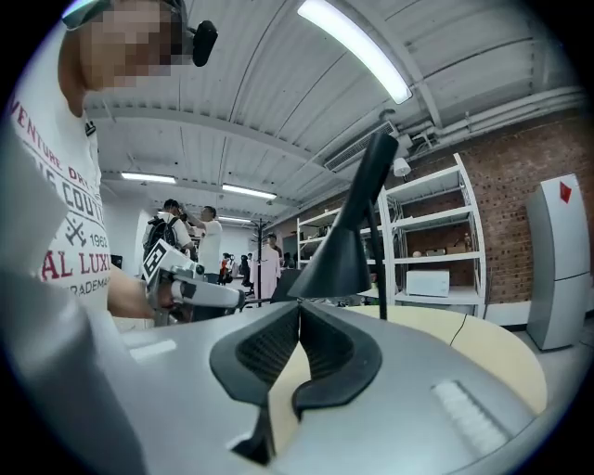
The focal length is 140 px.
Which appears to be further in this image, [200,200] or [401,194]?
[200,200]

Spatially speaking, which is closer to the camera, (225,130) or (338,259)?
(338,259)

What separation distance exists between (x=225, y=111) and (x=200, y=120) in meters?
0.352

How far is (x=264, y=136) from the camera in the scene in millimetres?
1800

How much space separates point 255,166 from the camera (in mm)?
2621

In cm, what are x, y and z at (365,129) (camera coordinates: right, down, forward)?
(97.4, -155.8, 167.0)

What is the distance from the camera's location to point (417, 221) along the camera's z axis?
1221mm

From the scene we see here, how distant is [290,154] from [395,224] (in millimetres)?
1830

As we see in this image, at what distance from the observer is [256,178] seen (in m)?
3.058

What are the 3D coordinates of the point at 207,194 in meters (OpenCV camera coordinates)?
(-2.719, -1.190, 3.624)

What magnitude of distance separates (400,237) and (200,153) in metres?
3.651

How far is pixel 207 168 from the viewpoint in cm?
249.3

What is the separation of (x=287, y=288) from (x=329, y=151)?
7.538 ft

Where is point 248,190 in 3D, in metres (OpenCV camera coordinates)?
(-1.069, -0.919, 2.759)

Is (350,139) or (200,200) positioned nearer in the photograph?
(350,139)

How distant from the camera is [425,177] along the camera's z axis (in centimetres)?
113.1

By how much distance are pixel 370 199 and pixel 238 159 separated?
2.859 m

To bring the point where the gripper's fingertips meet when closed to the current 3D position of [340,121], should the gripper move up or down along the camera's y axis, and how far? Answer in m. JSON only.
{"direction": "up", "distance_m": 1.630}

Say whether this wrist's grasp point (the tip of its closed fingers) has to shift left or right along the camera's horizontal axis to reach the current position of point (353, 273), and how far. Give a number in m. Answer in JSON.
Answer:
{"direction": "right", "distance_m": 0.077}

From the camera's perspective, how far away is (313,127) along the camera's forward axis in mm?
1733

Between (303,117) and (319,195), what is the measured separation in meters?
2.256

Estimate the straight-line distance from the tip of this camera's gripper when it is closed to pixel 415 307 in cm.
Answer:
97.9

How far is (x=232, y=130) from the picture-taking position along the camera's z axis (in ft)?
5.048

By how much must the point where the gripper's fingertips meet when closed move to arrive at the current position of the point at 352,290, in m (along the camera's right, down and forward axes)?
(0.074, 0.019, 0.058)

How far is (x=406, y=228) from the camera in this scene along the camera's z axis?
1618mm

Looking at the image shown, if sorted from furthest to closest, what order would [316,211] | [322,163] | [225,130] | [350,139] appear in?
[316,211] → [322,163] → [350,139] → [225,130]

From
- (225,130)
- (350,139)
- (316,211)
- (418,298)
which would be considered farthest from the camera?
(316,211)
